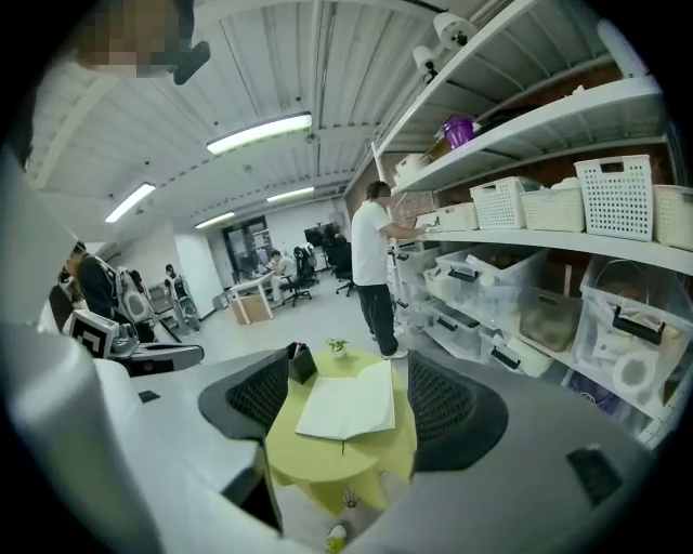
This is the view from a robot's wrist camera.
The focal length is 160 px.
From the lens, the notebook at pixel [356, 398] is about 16.0 in away.
Comparing the surface at [378, 383] and the surface at [381, 307], the more distant object is the surface at [381, 307].
Relative to the camera, the surface at [297, 268] sits at a depth of 130.1 in.
The nearer to the camera, of the surface at [466, 312] and the surface at [336, 156], is the surface at [466, 312].
The depth at the surface at [388, 337] is 49.6 in.
The depth at the surface at [463, 233] is 29.2 in.
